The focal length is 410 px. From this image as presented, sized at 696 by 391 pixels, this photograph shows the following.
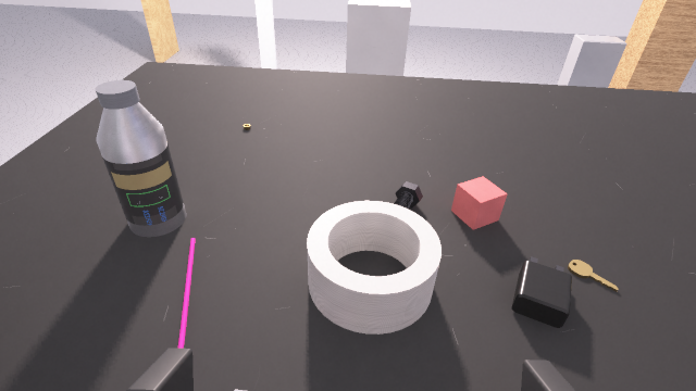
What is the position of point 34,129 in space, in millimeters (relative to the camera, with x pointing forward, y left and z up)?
(2334, 1803, 378)

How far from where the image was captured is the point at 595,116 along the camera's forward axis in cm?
65.4

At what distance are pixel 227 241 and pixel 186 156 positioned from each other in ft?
0.582

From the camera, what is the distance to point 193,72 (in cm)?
75.3

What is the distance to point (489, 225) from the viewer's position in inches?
16.87

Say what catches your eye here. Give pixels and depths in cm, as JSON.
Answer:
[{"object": "key", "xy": [587, 272], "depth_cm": 37.4}, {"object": "plug", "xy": [543, 293], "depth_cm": 32.6}, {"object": "block", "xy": [479, 202], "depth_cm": 40.2}, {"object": "bottle", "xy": [138, 161], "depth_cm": 34.9}, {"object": "bolt", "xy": [408, 196], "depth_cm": 43.3}]

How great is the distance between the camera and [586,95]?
72.6 cm

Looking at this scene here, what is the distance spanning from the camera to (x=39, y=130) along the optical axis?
232.6 cm

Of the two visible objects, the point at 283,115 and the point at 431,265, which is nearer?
the point at 431,265

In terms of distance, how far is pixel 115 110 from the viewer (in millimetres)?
333

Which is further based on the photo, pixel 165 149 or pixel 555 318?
pixel 165 149

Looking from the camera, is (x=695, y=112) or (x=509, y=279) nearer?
(x=509, y=279)

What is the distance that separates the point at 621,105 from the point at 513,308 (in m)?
0.545

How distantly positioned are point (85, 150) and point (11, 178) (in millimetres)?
83

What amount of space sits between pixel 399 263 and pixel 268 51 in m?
2.315

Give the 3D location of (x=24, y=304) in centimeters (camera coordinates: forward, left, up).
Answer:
(33.0, 26.3, -8.9)

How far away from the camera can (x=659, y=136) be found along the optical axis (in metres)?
0.606

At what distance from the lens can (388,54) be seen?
1487 millimetres
